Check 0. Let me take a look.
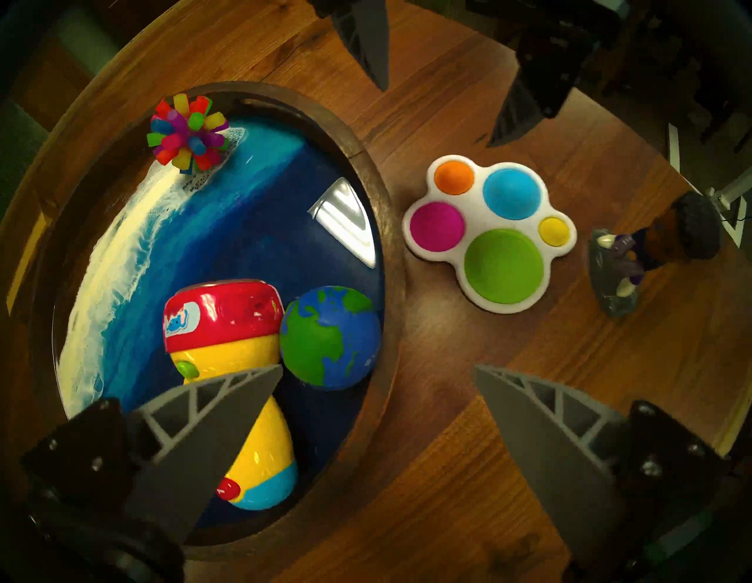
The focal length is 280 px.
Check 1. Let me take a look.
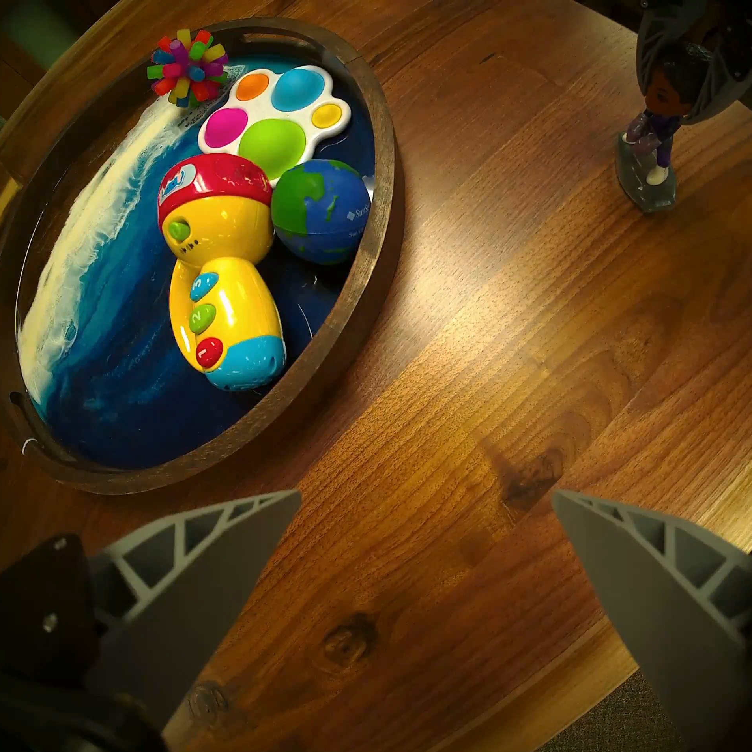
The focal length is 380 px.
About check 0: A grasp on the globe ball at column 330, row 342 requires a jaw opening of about 59 mm.
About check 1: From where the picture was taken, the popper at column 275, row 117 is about 285 mm away.
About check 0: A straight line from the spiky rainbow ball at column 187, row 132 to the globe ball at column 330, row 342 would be 223 mm long.
